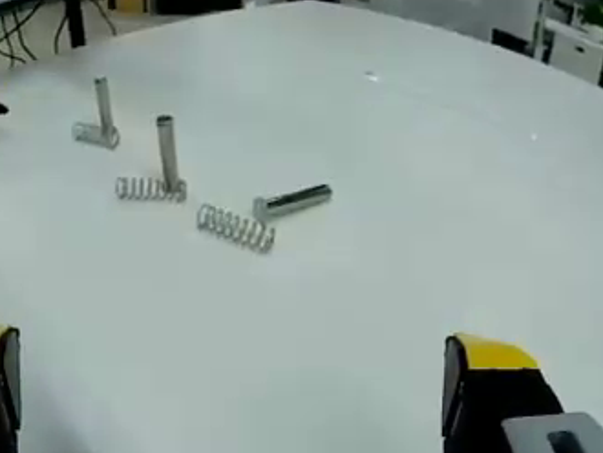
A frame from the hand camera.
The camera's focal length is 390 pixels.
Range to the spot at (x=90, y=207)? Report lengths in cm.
Close to 25.0 cm.
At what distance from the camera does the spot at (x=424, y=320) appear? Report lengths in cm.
I'd say 21.0 cm.
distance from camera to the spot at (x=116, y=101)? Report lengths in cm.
About 39.2 cm.
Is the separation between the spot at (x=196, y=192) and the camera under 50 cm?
yes
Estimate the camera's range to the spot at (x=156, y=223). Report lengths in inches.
Looks like 9.7 in.
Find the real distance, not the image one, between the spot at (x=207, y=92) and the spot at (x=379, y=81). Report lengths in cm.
I'd say 24.1 cm.
